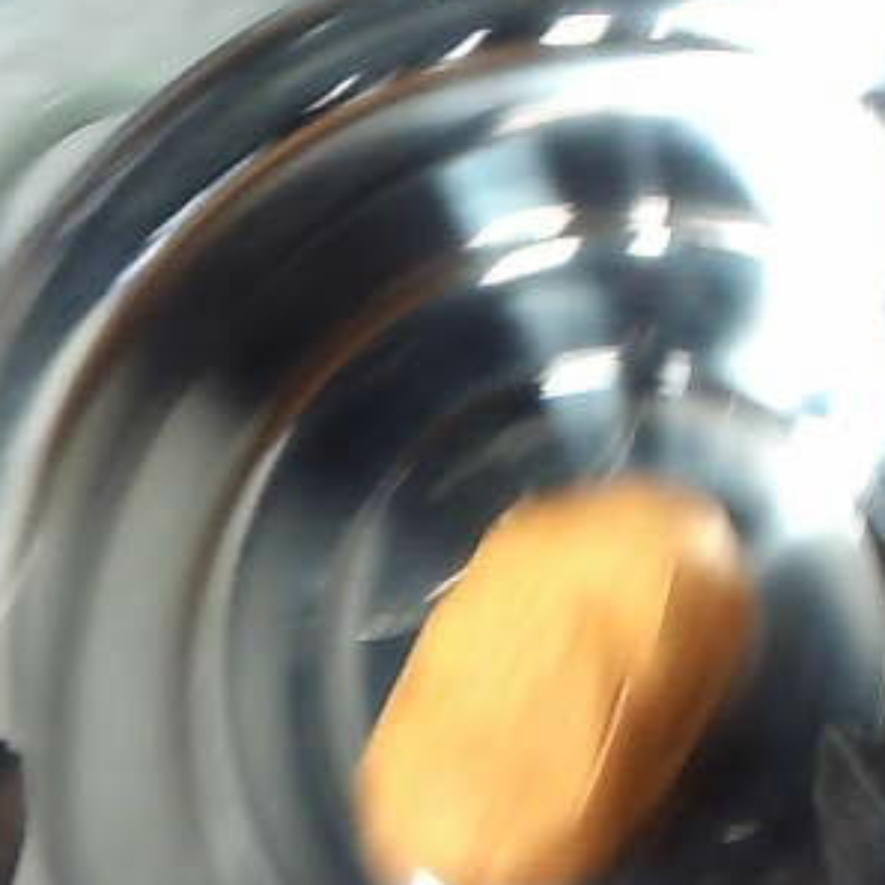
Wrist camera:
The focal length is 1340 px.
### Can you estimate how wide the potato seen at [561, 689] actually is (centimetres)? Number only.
5.7

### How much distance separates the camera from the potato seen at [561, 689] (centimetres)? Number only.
24.0

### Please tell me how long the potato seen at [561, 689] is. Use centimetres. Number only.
8.6

